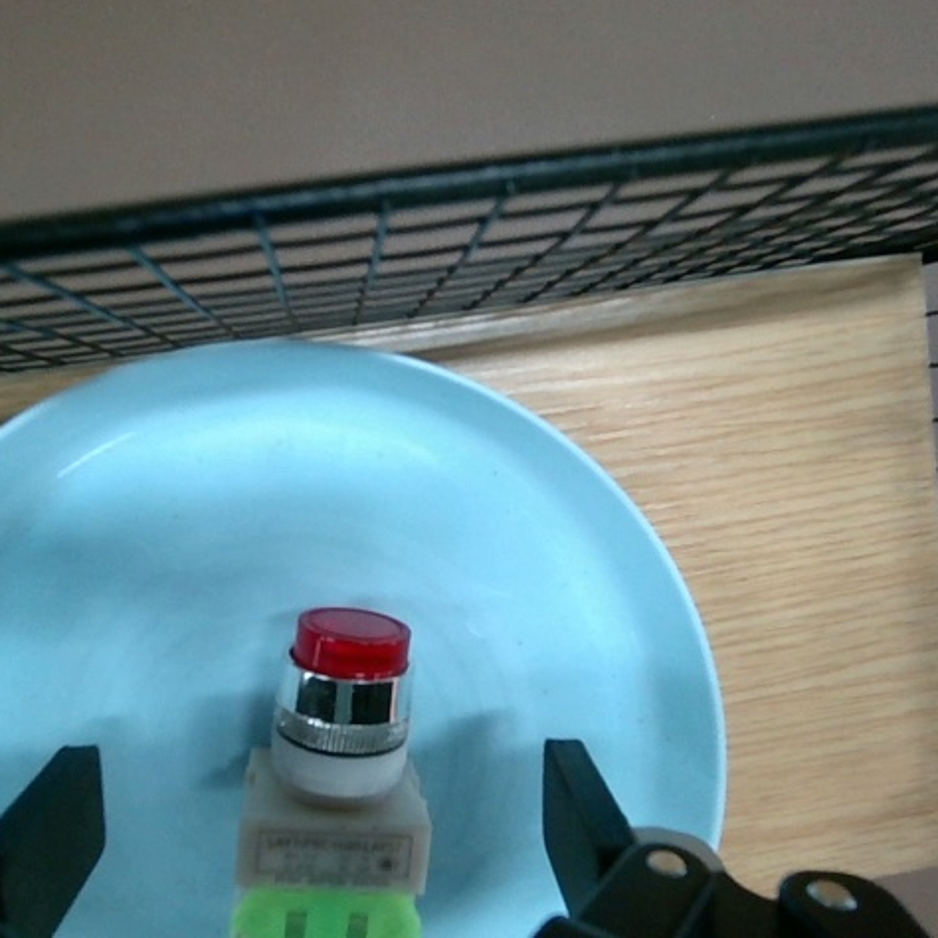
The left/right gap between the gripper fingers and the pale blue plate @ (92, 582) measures 5 centimeters to the left.
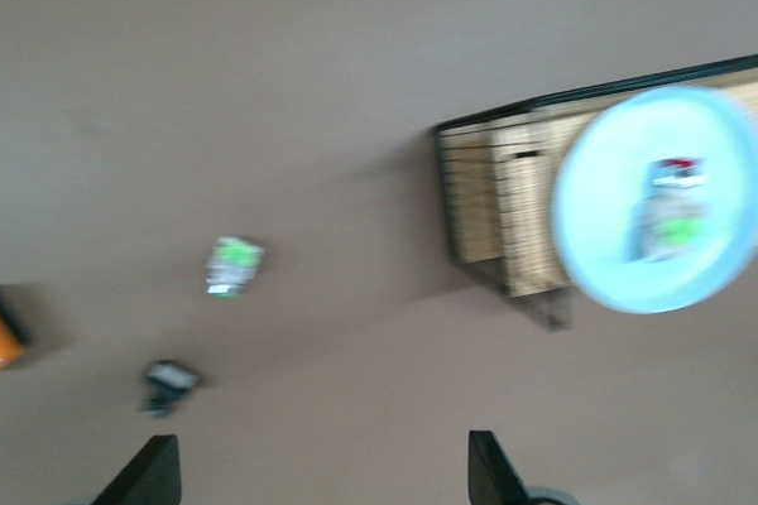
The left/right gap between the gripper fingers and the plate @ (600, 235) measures 21 centimeters to the right.
